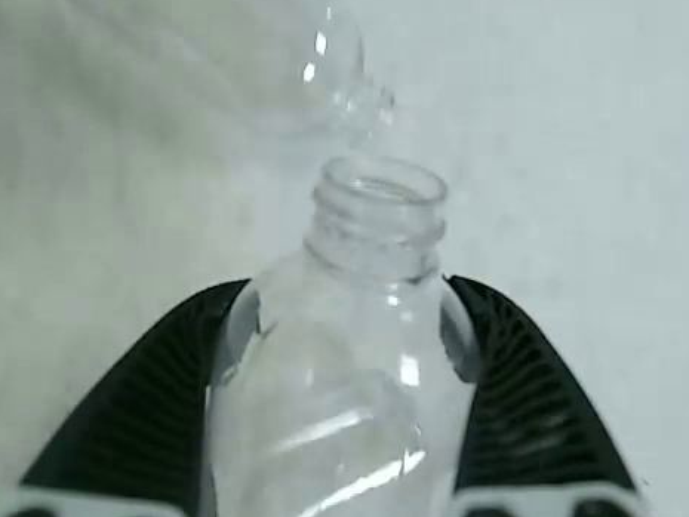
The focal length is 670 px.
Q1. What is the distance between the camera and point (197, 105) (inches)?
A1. Roughly 7.8 inches.

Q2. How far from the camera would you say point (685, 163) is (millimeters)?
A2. Roughly 255 millimeters.

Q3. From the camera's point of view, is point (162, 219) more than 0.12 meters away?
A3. Yes.

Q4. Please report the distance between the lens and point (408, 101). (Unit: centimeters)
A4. Roughly 21.9 centimeters.

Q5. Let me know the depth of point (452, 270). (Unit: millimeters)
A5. Roughly 226 millimeters.

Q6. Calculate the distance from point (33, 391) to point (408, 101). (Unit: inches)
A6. Roughly 5.6 inches.

